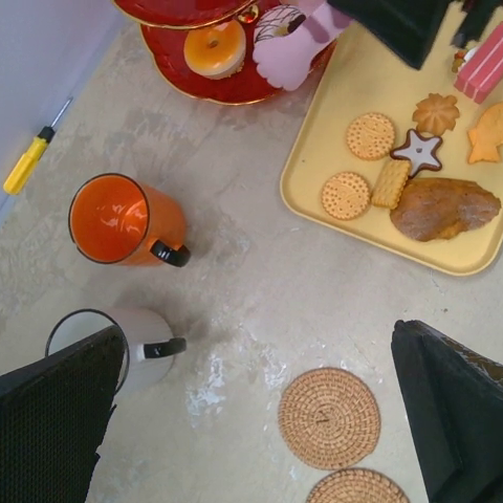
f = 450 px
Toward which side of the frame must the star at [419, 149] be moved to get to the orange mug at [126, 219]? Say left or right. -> left
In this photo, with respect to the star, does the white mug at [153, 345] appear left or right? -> left
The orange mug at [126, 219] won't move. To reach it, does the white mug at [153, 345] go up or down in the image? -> up
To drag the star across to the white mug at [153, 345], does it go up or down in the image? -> down
